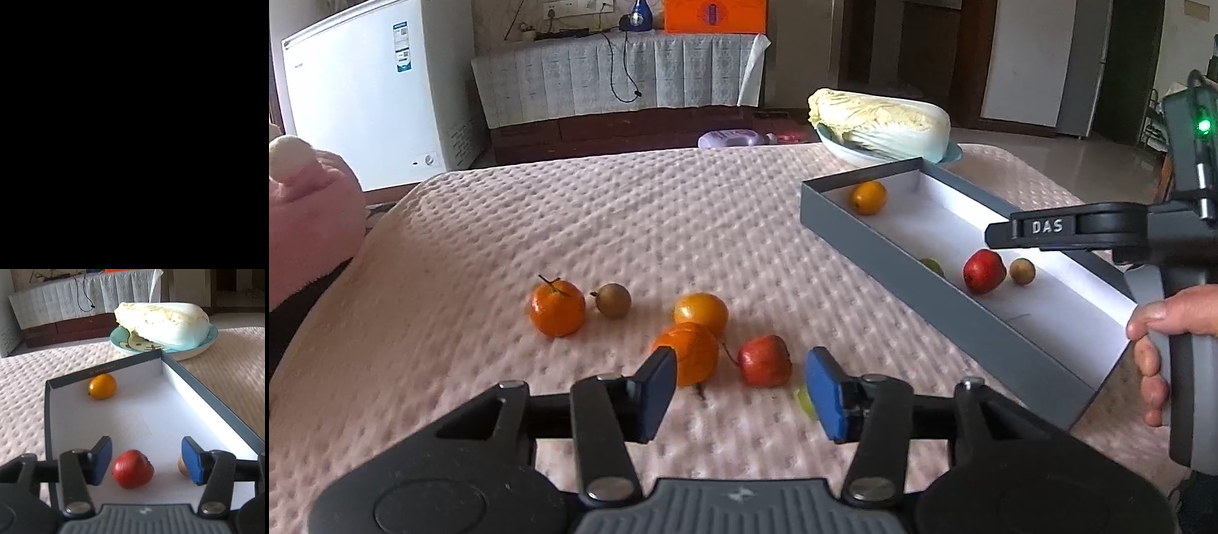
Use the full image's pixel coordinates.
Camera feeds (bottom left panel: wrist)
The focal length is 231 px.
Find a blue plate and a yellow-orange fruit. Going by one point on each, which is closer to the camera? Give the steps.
Blue plate: at (201, 347), depth ≈ 36.7 cm
Yellow-orange fruit: at (102, 386), depth ≈ 29.7 cm
Depths: 29.7 < 36.7
Closer: yellow-orange fruit
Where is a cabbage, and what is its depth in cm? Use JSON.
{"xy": [162, 323], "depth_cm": 38.1}
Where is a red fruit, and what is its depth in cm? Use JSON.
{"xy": [132, 468], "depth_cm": 17.7}
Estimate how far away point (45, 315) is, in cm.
164.8
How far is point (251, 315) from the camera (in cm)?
214.6
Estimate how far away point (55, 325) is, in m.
1.70
